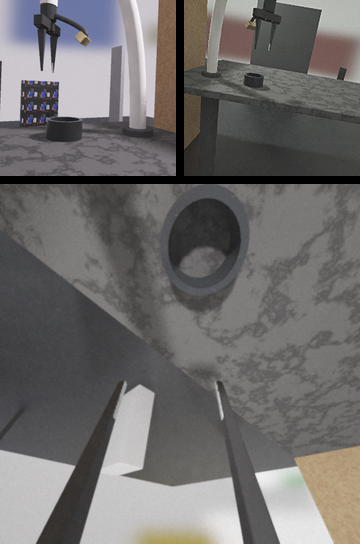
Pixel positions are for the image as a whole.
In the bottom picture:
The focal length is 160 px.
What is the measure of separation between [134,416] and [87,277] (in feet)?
3.96

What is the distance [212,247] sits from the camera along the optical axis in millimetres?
201

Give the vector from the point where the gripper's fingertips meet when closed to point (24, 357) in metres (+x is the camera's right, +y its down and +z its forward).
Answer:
(-1.278, -0.065, 1.160)

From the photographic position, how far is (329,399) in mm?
429

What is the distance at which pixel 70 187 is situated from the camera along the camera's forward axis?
16.7cm

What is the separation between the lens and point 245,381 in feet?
1.25

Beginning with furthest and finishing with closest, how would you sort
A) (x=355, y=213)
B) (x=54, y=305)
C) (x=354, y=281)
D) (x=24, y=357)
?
(x=24, y=357), (x=54, y=305), (x=354, y=281), (x=355, y=213)

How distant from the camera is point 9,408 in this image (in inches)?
72.21

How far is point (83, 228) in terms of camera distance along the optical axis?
0.624 ft

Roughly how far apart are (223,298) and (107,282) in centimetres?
17.8

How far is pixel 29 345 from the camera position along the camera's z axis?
3.918 feet

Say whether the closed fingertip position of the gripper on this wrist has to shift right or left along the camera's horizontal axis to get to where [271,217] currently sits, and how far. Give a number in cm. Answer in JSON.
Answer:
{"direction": "right", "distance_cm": 11.5}

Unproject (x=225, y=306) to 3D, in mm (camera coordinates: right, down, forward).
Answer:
(74, -94, 254)

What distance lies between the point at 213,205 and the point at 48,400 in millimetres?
2205

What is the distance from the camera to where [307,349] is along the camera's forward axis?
12.29 inches

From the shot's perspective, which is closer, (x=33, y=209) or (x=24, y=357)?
(x=33, y=209)

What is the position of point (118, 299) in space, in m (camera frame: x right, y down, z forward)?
(-0.097, -0.103, 0.248)

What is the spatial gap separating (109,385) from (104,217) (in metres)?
1.50

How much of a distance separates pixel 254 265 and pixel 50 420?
2.70 m

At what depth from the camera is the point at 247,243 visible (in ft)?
0.53

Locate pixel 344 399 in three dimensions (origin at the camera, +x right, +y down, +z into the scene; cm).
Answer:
(45.5, 9.8, 42.8)

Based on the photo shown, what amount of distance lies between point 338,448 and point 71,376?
1.87 meters

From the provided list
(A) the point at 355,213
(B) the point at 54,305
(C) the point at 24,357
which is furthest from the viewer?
(C) the point at 24,357

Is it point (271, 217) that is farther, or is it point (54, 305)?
point (54, 305)

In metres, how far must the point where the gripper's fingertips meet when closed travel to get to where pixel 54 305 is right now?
1.22

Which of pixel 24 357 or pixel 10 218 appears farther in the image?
pixel 24 357
